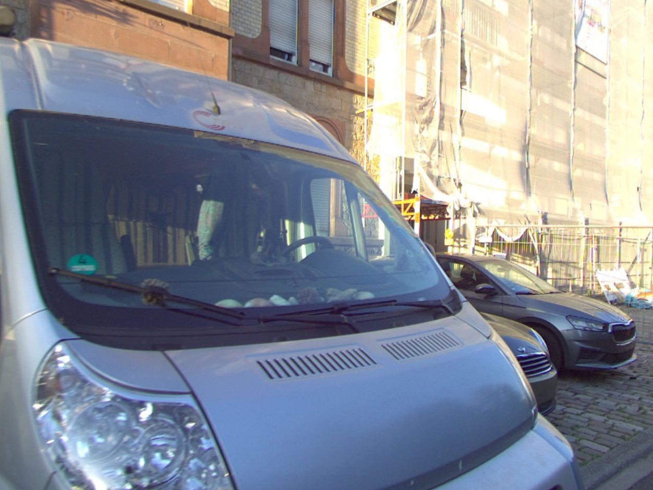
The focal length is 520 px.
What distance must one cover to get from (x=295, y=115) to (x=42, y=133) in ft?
4.32

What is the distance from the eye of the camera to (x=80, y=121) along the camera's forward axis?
1935 millimetres

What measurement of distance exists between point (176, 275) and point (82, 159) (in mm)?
1509

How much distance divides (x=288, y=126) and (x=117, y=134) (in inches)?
33.8

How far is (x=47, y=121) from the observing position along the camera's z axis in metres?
1.87

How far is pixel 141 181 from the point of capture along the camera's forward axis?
13.7 ft

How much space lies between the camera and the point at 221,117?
7.70ft

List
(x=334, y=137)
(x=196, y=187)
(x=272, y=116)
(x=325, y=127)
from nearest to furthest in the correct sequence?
(x=196, y=187)
(x=272, y=116)
(x=325, y=127)
(x=334, y=137)

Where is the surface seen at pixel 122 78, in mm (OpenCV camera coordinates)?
(-864, -675, 2204)

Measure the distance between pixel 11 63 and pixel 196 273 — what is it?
119 centimetres

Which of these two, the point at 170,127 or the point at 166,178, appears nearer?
the point at 170,127

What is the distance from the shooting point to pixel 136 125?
2.04 meters

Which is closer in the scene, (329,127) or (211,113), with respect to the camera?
(211,113)

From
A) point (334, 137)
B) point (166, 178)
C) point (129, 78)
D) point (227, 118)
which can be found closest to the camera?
point (129, 78)

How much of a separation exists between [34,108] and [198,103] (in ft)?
2.31

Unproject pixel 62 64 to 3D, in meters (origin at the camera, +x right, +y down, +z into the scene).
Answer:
(-1.07, -0.70, 2.12)

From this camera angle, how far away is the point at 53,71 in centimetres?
203

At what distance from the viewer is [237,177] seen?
10.3 ft

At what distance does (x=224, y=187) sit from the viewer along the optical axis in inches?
121

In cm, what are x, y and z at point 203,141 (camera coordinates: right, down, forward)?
(-52, -42, 219)

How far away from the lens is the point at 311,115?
9.76ft

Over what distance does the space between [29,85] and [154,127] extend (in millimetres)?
459

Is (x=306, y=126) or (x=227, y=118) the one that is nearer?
(x=227, y=118)
